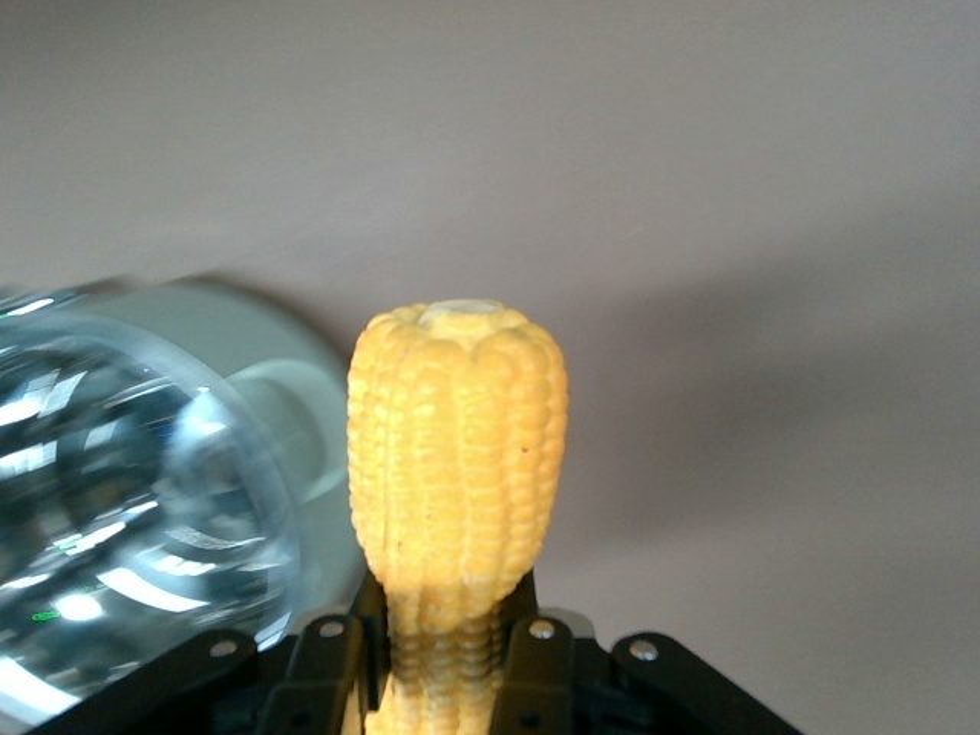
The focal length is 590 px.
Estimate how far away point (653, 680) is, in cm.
10.0
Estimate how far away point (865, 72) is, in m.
0.333
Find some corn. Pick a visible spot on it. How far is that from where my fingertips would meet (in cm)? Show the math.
Where the fingertips would meet: at (454, 585), depth: about 16.4 cm
Corn: at (457, 386), depth: about 11.7 cm
Ahead = object depth - fingertip depth = 11.7 - 16.4 = -4.7 cm
Right of the fingertips: about 0.4 cm
Down from the fingertips: about -5.6 cm
Distance = sqrt(ahead^2 + right^2 + down^2) = sqrt((-4.7)^2 + 0.4^2 + (-5.6)^2) = 7.3 cm
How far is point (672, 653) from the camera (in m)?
0.108
